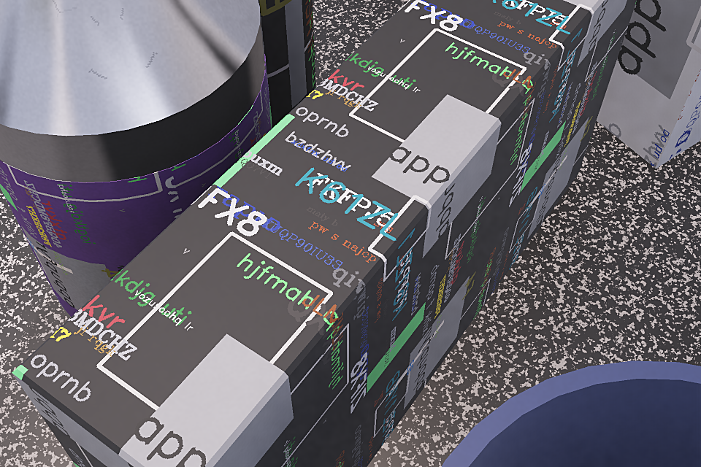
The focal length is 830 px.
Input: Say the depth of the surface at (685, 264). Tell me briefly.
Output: It's 25.3 cm away.
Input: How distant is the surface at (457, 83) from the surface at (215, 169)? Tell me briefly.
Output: Around 5.4 cm, point to point.
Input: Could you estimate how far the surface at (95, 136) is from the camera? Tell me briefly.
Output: It's roughly 15.6 cm from the lens.
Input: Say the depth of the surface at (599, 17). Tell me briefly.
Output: It's roughly 19.2 cm from the lens.
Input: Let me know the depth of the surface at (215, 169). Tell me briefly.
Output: I'd estimate 17.7 cm.
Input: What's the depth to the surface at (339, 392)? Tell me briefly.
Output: Estimated at 15.9 cm.
